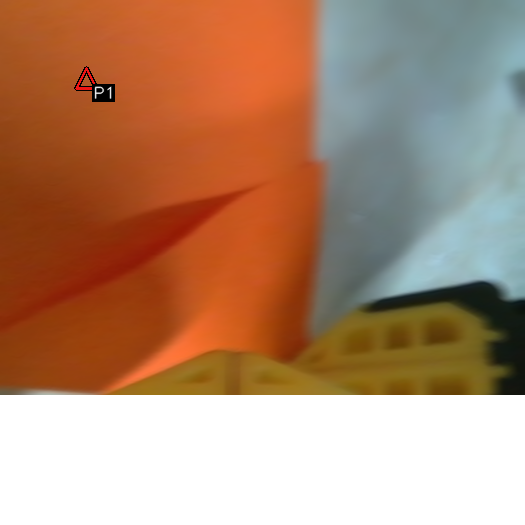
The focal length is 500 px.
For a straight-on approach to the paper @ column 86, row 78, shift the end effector 2 cm to the left and 5 cm up.
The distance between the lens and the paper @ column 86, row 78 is 8 cm.
